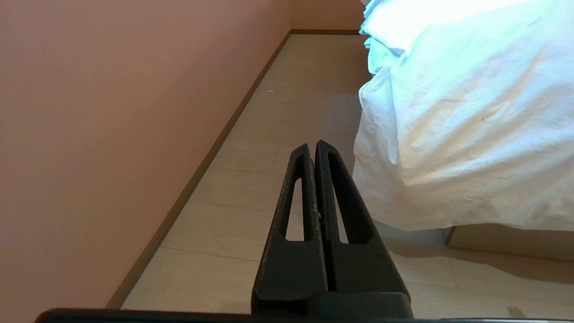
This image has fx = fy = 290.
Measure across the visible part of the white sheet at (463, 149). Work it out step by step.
Physical span ≈ 40.3 cm
Opposite edges: (463, 18), (463, 224)
Span in the image = 224 - 18 = 206 px
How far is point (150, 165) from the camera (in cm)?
84.2
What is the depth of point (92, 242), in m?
0.655
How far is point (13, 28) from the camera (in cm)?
47.0
